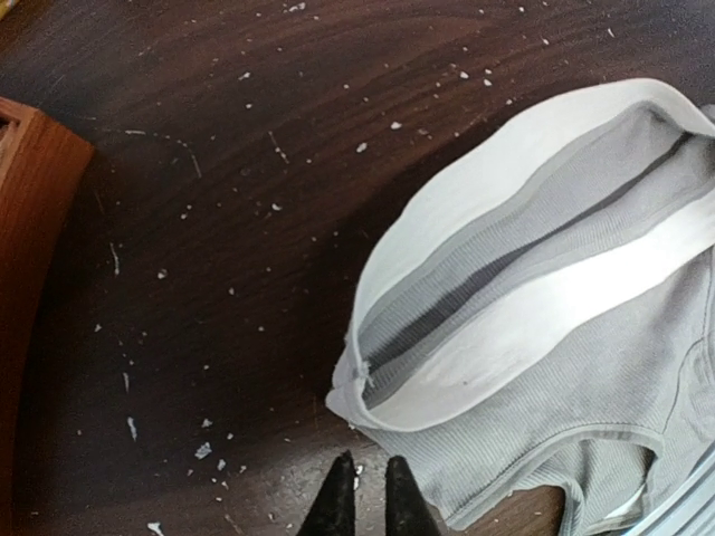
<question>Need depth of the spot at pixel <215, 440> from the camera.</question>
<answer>roughly 0.146 m</answer>
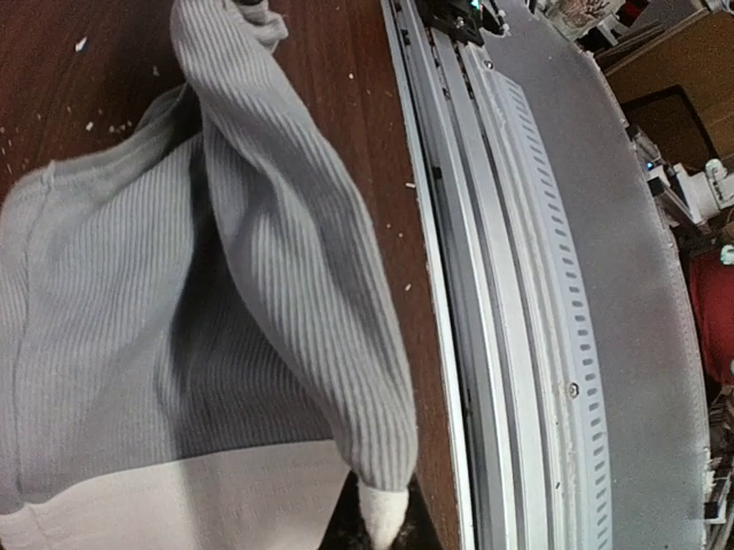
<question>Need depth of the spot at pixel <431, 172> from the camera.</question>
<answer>roughly 0.219 m</answer>
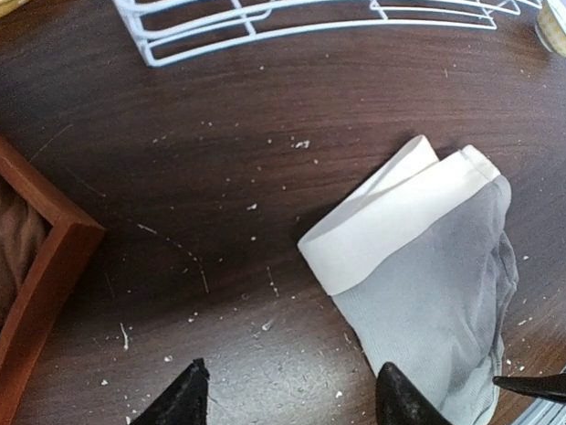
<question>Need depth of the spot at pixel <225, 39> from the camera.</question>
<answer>roughly 0.186 m</answer>
